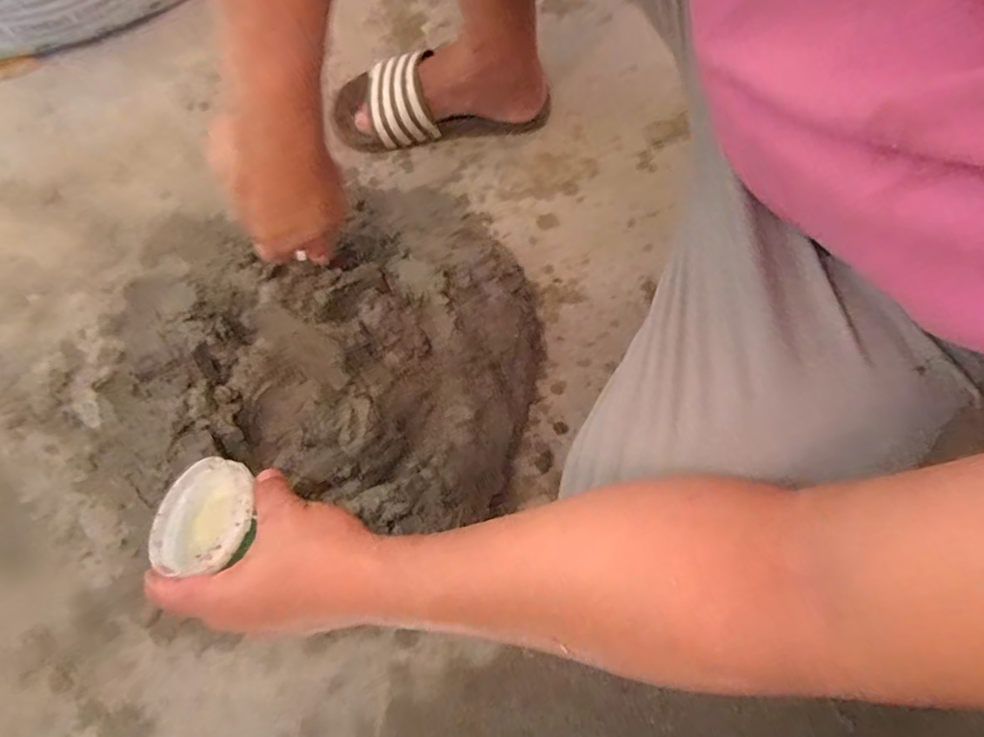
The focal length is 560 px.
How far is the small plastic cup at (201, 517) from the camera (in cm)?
38.3
